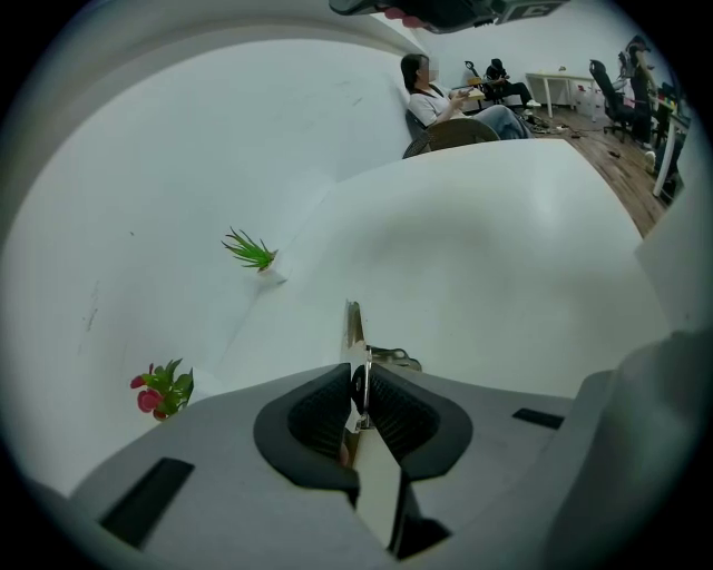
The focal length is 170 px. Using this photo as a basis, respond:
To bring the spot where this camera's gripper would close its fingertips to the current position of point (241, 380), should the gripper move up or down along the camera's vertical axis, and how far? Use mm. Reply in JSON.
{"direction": "down", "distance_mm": 109}

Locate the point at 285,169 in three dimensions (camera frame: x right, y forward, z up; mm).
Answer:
(-187, 371, 302)

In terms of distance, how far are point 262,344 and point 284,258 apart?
0.164 meters

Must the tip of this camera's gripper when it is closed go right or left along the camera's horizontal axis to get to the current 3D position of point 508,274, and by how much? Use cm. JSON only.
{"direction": "right", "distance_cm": 12.9}

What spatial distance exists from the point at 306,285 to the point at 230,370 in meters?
0.234

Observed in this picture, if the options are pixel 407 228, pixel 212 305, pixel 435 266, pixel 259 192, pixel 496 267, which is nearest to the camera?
pixel 496 267

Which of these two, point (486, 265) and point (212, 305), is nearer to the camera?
point (486, 265)

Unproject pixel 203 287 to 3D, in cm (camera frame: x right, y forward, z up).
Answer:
(-30.6, 26.6, -0.6)

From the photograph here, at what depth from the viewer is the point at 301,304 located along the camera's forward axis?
0.817 ft

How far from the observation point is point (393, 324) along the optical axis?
159 mm

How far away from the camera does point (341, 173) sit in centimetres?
52.2

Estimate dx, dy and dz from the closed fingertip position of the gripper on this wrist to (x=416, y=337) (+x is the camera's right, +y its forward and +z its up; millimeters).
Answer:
(44, 31, 6)

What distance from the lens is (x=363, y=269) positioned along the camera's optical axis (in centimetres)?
21.8

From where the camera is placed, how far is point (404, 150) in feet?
2.931

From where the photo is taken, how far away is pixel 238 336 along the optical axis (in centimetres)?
30.5

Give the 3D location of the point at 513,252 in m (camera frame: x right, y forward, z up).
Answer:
(0.151, 0.128, 0.032)

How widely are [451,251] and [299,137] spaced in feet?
1.702

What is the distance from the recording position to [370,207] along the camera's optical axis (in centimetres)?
29.7

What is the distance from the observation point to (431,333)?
13.6cm

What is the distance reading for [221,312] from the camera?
0.297 m

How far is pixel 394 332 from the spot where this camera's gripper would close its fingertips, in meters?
0.053

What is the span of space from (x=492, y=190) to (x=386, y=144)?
2.691ft

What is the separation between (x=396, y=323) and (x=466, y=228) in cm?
13.5

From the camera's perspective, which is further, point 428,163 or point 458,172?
point 428,163

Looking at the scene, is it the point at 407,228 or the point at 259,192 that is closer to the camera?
the point at 407,228

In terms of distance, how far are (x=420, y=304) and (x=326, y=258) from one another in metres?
0.177

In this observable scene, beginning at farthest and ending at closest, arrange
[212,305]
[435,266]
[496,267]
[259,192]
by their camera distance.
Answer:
[259,192], [212,305], [435,266], [496,267]
